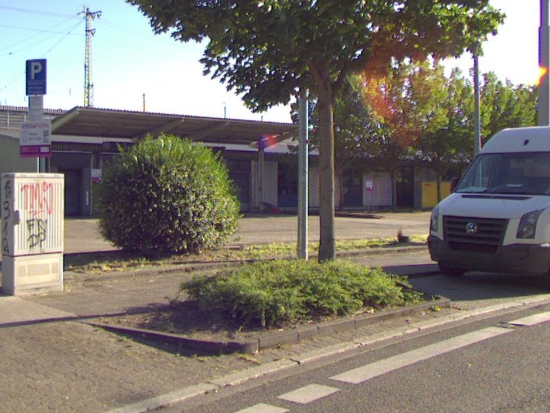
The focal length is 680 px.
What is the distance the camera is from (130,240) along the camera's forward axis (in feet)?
38.7

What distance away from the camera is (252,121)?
38.5 m

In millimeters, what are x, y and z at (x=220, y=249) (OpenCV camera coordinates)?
(-1023, 766, 12510)

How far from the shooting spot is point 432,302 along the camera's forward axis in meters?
8.92

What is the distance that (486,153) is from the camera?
42.0 feet

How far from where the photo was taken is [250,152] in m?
43.1

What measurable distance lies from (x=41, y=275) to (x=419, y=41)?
5664 millimetres

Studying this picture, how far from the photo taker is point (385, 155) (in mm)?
44894

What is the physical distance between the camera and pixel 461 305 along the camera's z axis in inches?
365

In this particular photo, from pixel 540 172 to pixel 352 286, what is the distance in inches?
248

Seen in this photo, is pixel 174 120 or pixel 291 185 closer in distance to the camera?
pixel 174 120

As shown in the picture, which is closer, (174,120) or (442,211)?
(442,211)

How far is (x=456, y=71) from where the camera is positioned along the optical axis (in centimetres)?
4878

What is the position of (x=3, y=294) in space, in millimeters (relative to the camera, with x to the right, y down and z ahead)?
(-3274, 1040, 7868)

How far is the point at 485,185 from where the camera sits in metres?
12.2

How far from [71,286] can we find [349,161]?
114 feet

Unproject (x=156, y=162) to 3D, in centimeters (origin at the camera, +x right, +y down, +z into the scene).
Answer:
(-199, -71, 1137)

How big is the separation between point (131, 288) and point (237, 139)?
34.7m

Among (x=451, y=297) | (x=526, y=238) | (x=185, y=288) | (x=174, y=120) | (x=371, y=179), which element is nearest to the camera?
(x=185, y=288)

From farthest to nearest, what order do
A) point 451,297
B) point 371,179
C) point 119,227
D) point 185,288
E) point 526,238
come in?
point 371,179 → point 119,227 → point 526,238 → point 451,297 → point 185,288

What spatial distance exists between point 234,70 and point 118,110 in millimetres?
24215

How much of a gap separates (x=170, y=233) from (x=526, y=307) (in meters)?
5.60

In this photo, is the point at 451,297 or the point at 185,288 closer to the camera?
the point at 185,288
